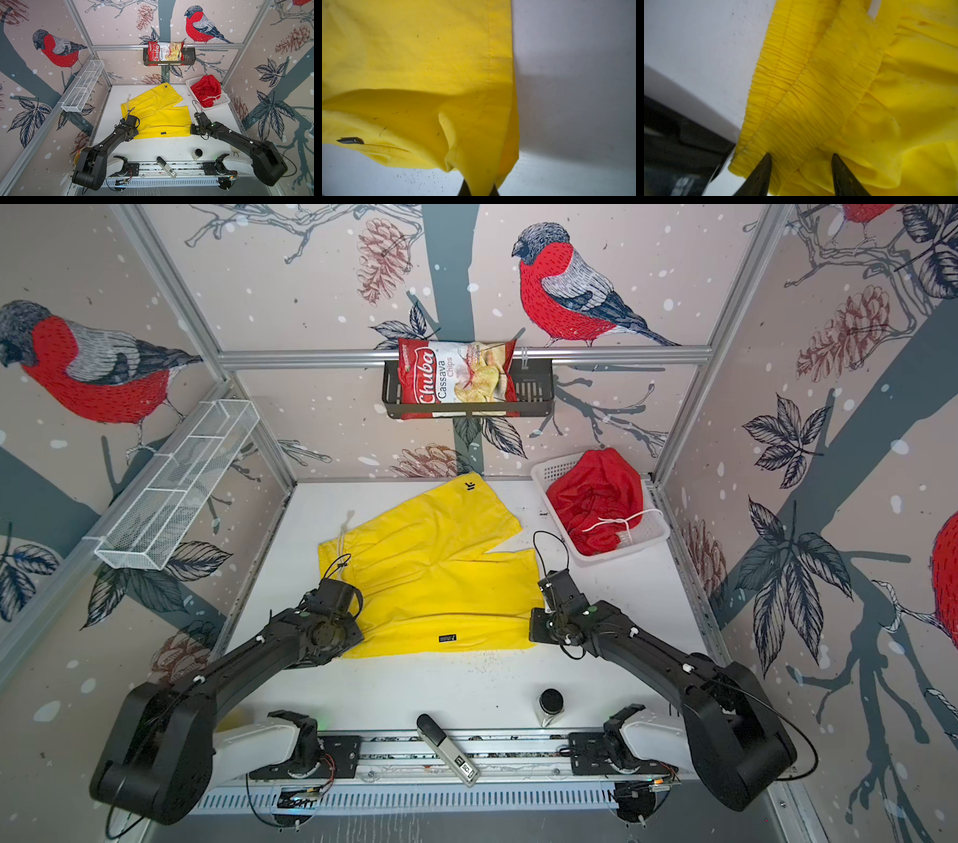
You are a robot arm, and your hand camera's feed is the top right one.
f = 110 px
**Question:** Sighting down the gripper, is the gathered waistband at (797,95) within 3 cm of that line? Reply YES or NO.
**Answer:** NO

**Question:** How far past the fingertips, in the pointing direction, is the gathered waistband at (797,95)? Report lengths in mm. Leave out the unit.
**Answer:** 18

